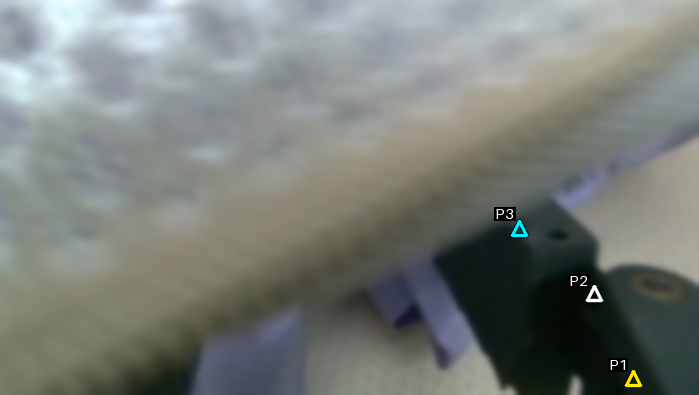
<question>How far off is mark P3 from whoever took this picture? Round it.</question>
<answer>8 cm</answer>
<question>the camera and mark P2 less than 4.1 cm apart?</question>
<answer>No</answer>
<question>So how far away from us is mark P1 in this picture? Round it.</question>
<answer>6 cm</answer>
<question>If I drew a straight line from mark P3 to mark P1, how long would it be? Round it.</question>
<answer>2 cm</answer>
